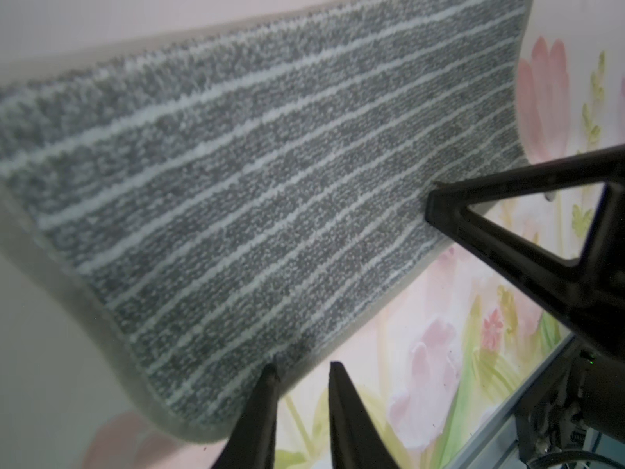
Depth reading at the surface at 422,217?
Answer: 6.0 inches
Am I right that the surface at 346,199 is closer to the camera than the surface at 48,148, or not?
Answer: No
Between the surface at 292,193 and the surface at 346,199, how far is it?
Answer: 1.1 inches
